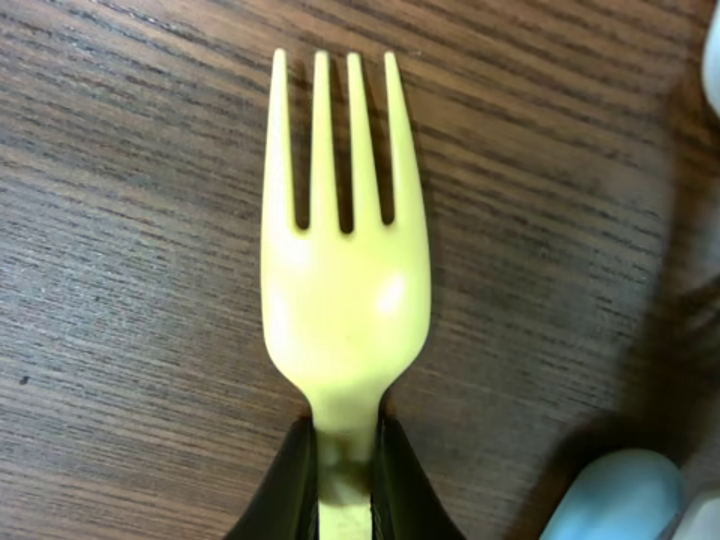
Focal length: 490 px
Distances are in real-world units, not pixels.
The point at (x=405, y=416) from the point at (x=468, y=405), distance? Reply in plain English.
=> Straight line: 12 mm.
In three-dimensional space, how far apart are the point at (x=54, y=240) and the point at (x=662, y=180)? Reply in plain English.
=> Around 100 mm.
In this picture, how far from the camera is the point at (x=405, y=416)? Reply in plain English.
=> Around 95 mm.
What's the spatial distance between the point at (x=579, y=509) and the point at (x=581, y=273)? Reply in plain English.
=> Straight line: 47 mm.
Camera-to-point at (x=581, y=273) range? Reply in plain English.
=> It's 85 mm away.
Report the depth value at the point at (x=468, y=405). Reply in plain English.
=> About 95 mm.
Depth to the point at (x=662, y=180), please. Reply in plain English.
=> Around 79 mm.
